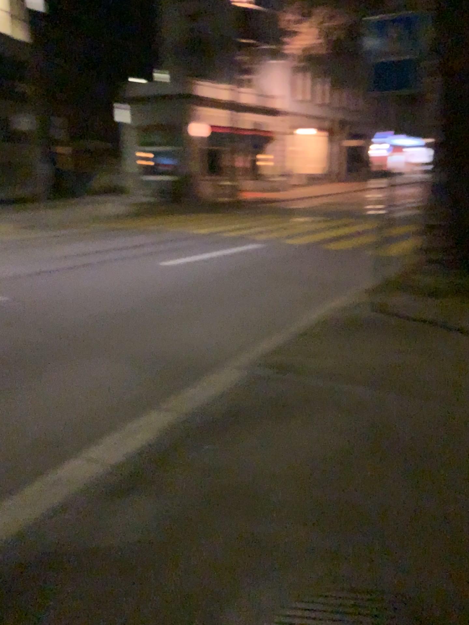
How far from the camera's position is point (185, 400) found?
3.86m

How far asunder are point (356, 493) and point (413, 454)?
536mm

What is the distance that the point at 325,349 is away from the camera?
4660 mm

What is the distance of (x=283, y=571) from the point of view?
2104mm

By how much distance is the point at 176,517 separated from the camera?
2.47m

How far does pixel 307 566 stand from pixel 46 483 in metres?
1.47

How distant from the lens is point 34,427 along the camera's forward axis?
3580mm

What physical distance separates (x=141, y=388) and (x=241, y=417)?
108cm

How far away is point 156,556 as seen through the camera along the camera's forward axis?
7.28 ft

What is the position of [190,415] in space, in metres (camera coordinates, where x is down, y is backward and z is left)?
(0.74, -3.57, 0.29)

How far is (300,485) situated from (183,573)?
0.79 m

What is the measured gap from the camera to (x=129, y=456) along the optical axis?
3.02 meters

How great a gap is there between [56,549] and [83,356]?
2.70m

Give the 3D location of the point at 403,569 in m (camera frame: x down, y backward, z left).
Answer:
(1.05, -2.10, -0.68)

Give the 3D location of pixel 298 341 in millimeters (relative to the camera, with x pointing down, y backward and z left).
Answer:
(336, -4879, -600)

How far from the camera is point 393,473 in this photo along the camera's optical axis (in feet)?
9.02

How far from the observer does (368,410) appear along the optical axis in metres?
3.49

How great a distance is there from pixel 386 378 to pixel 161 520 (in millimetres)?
2207
